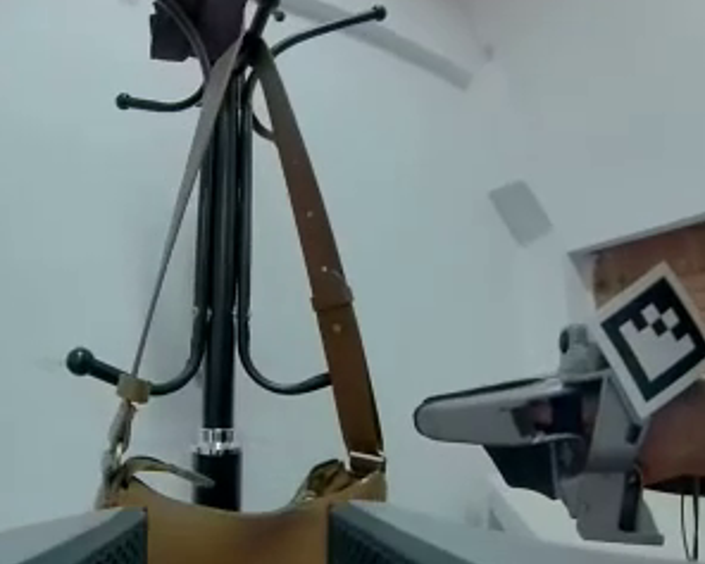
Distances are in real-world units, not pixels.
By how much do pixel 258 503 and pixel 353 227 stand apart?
687 millimetres

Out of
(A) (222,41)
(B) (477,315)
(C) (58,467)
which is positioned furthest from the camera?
(B) (477,315)

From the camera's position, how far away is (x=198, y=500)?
26.8cm

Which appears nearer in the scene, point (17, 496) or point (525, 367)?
point (17, 496)

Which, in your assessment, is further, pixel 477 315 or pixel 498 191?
pixel 498 191

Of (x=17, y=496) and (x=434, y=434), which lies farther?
(x=17, y=496)

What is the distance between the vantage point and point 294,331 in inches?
30.14

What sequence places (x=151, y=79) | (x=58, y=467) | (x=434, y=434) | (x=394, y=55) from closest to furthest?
(x=434, y=434)
(x=58, y=467)
(x=151, y=79)
(x=394, y=55)

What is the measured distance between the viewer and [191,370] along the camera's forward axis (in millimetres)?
285

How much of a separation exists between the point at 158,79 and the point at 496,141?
1253mm

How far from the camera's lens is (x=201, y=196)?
33.5 centimetres

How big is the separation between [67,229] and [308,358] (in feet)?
1.856

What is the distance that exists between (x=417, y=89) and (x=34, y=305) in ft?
4.392

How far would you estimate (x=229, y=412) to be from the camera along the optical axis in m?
0.305

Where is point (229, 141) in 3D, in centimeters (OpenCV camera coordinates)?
(-12.2, -15.2, 35.9)

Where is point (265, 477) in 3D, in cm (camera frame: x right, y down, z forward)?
(-16.0, 39.6, 64.6)

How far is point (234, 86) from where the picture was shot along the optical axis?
37.4 cm

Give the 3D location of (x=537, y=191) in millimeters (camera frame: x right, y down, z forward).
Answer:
(685, -337, 1345)

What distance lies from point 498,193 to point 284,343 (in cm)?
97.4

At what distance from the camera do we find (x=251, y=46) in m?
0.326

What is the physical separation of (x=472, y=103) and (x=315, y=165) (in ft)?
2.937

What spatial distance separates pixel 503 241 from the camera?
1.304 m

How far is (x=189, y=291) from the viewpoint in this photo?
651 millimetres
